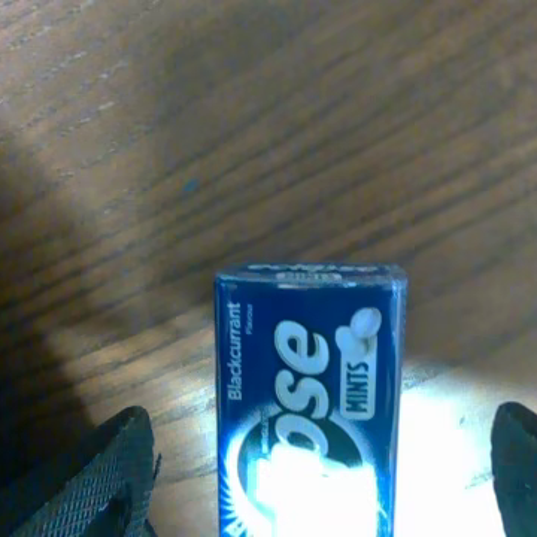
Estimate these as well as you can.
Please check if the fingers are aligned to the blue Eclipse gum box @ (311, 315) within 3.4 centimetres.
yes
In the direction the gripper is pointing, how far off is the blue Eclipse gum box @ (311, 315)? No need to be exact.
Around 0.01 metres to go.
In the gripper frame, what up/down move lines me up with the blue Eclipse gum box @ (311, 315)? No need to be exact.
It's 0.02 metres up.
